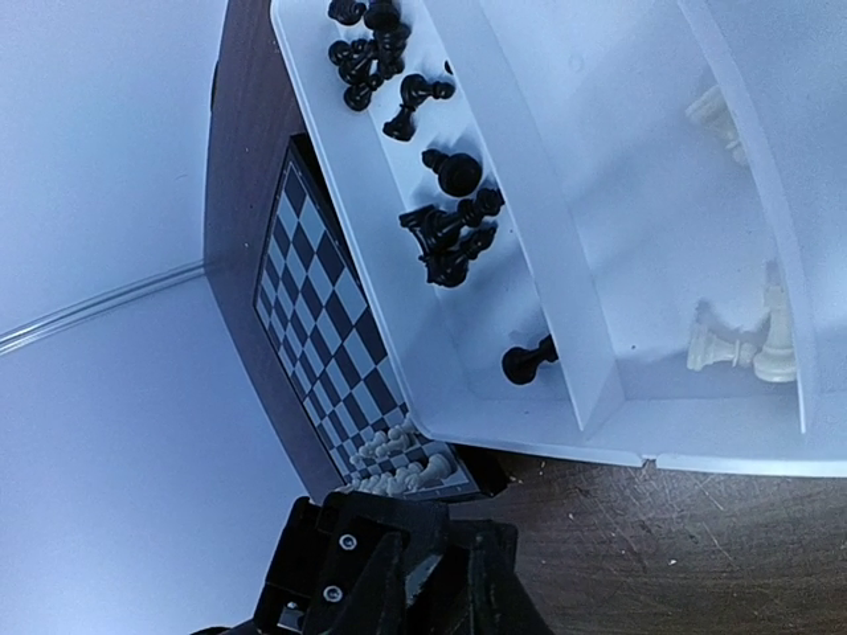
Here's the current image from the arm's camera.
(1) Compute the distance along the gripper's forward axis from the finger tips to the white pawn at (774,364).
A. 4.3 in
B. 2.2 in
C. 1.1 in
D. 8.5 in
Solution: C
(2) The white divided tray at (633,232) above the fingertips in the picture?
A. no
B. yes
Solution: B
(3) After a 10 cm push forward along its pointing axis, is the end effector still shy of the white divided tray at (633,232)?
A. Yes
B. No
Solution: B
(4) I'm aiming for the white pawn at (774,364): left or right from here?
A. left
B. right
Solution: B
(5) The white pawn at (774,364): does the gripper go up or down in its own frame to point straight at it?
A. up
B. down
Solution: A
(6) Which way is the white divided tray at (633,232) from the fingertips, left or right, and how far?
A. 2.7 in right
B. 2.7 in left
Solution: A
